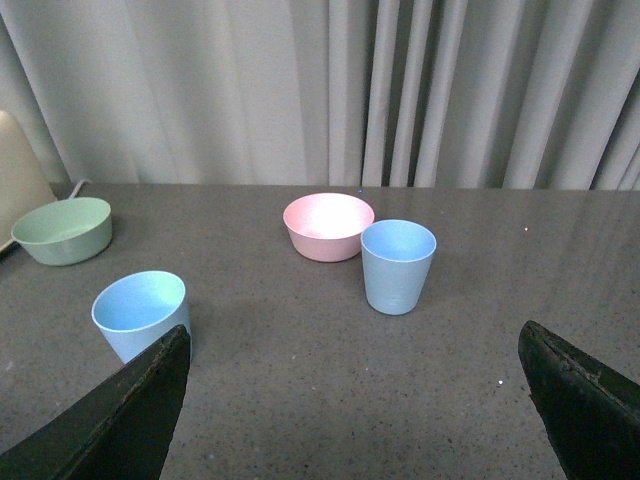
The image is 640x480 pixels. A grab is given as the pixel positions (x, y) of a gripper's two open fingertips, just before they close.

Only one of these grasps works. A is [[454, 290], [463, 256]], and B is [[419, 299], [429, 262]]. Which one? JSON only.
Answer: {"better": "B", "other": "misses"}

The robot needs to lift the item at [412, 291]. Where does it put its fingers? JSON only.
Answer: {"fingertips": [[352, 272], [436, 284]]}

